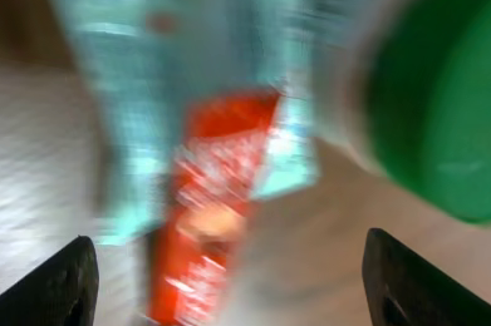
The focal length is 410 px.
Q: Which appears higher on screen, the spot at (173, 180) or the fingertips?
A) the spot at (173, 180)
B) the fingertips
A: A) the spot at (173, 180)
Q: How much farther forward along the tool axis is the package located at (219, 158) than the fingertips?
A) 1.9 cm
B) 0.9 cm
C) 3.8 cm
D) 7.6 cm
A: C) 3.8 cm
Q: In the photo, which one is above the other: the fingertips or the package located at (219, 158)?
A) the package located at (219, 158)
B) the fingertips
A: A) the package located at (219, 158)
